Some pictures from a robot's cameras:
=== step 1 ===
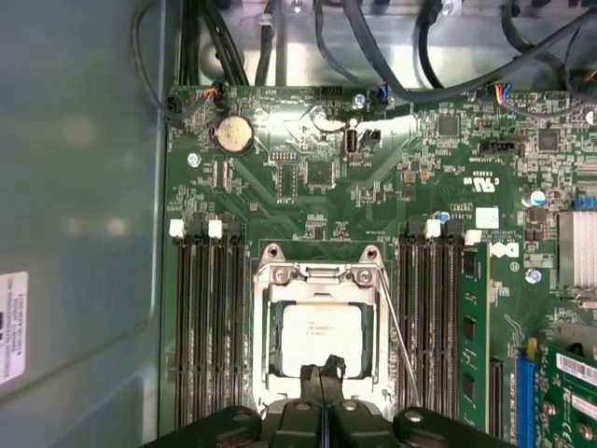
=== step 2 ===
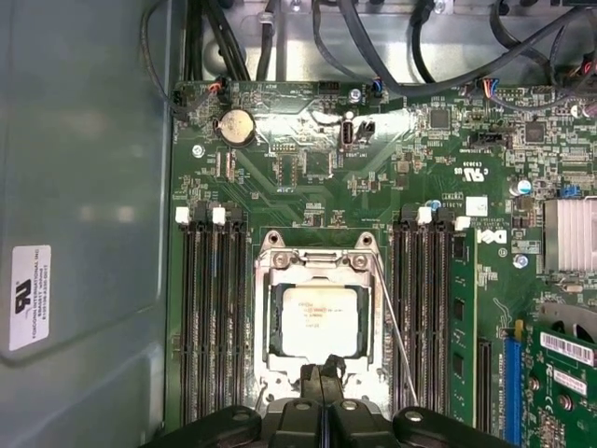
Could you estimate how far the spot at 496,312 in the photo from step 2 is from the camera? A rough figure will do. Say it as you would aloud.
Twenty-two centimetres.
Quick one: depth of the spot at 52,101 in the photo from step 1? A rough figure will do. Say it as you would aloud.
Twelve centimetres.
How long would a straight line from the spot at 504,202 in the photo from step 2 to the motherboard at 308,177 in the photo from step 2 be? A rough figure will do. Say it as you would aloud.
Twelve centimetres.
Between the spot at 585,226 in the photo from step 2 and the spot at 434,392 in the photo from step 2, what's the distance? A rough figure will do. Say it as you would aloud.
Thirteen centimetres.
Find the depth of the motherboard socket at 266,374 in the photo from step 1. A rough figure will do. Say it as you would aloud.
Twenty centimetres.
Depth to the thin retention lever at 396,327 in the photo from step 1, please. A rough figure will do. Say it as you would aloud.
Twenty-one centimetres.
